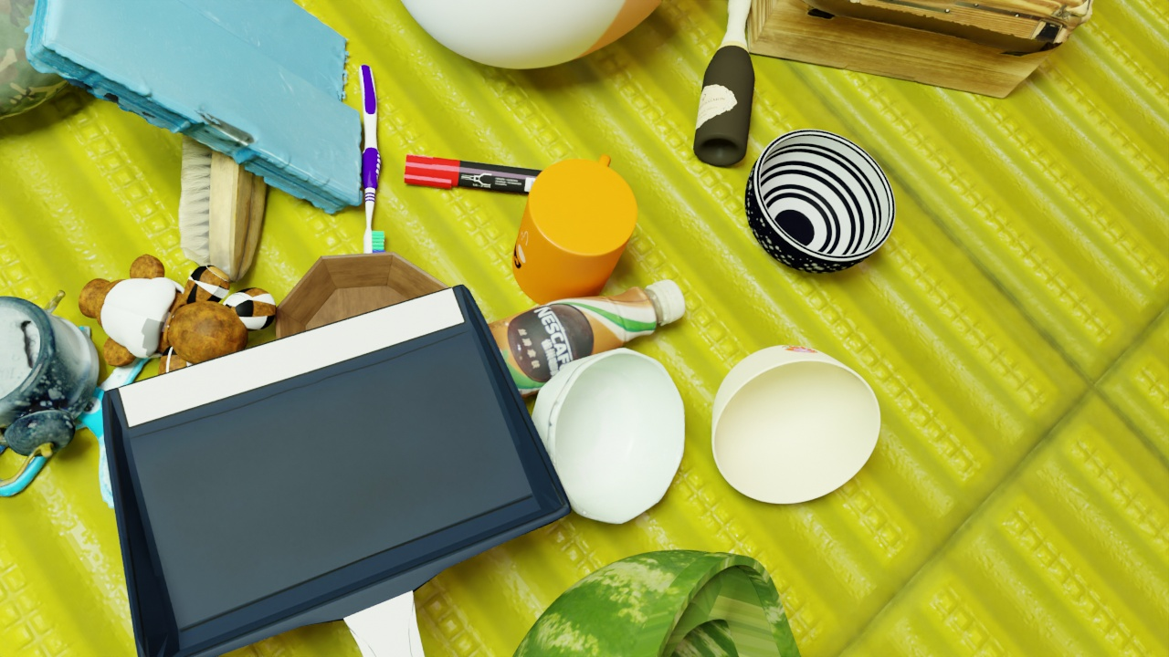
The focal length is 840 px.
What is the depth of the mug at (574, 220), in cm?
63.0
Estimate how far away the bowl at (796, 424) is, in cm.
61.3
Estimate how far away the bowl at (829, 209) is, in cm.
69.3
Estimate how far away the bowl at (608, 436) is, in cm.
58.0
